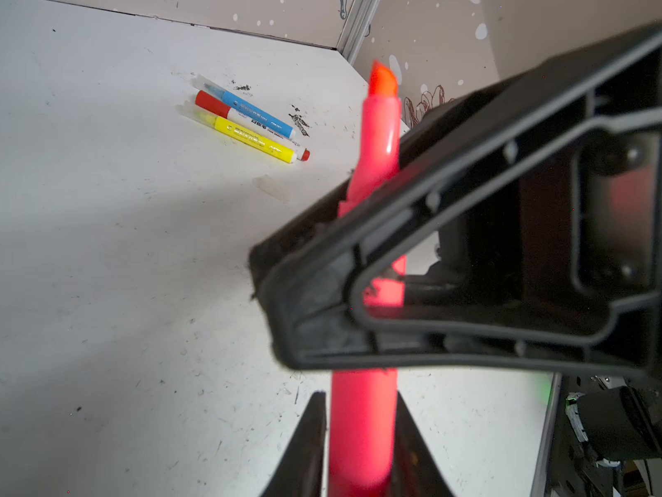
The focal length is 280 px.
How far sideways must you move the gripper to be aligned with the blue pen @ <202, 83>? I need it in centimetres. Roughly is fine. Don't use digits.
Nineteen centimetres to the left.
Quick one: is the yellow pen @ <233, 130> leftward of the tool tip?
Yep.
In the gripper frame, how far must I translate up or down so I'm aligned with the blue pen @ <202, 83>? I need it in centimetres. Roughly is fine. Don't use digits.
Ten centimetres up.
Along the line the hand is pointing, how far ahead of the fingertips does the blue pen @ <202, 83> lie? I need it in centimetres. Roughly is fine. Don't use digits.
Thirty-five centimetres.
